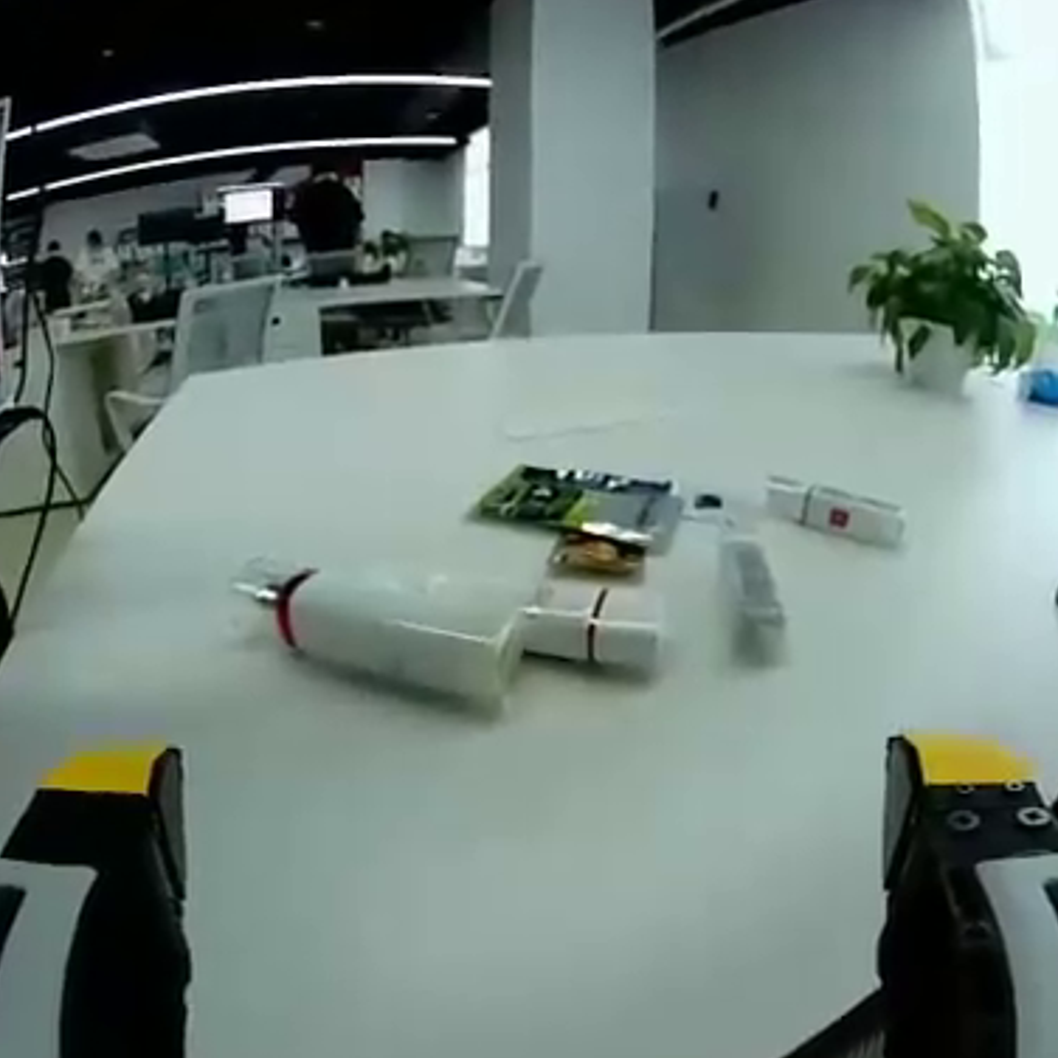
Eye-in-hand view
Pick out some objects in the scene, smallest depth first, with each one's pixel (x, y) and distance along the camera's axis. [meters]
1. white cylindrical tube: [457, 637]; 0.273 m
2. white cylindrical tube: [597, 626]; 0.293 m
3. small white box: [862, 519]; 0.414 m
4. green potted plant: [952, 305]; 0.841 m
5. mesh office chair: [220, 327]; 1.607 m
6. mesh office chair: [513, 319]; 2.150 m
7. mesh office chair: [426, 257]; 3.779 m
8. computer monitor: [257, 204]; 4.403 m

